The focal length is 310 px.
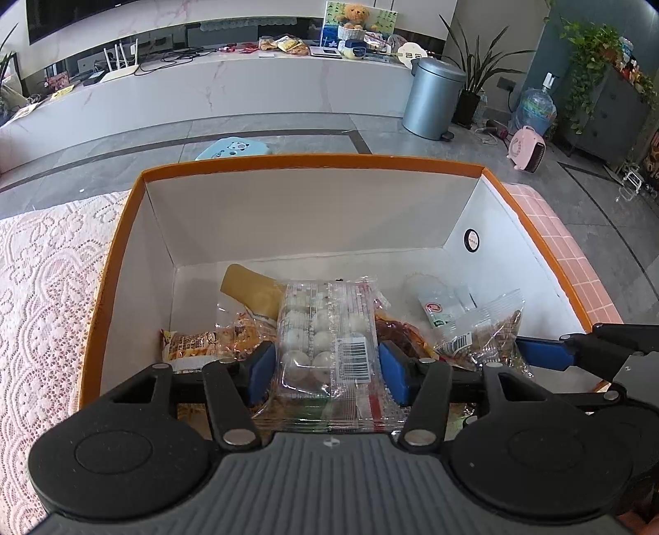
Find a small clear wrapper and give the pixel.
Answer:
[439,303]

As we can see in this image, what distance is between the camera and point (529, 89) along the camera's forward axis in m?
1.55

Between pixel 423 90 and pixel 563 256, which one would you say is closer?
pixel 563 256

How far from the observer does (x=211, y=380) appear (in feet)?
0.28

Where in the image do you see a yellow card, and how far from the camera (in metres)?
(249,286), 0.199 metres

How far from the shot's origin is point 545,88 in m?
1.45

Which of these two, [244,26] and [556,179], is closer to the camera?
[244,26]

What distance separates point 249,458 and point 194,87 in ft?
4.99

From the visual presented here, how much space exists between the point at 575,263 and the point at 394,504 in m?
0.49

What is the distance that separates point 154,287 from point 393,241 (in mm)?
222

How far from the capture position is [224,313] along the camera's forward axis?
182mm

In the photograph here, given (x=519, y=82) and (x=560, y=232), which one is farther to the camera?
(x=519, y=82)

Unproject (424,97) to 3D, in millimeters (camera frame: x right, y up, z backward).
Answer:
(444, 842, -1239)

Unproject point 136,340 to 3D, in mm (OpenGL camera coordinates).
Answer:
(-118, -40, -158)

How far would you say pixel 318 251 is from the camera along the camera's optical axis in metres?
0.29

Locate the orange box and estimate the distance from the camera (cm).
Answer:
[313, 159], 21.0 cm

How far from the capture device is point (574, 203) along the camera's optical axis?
1.32m

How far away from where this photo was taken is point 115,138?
1140 millimetres

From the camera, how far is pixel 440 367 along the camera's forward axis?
0.313 ft

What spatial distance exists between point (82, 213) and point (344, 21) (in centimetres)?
151.2
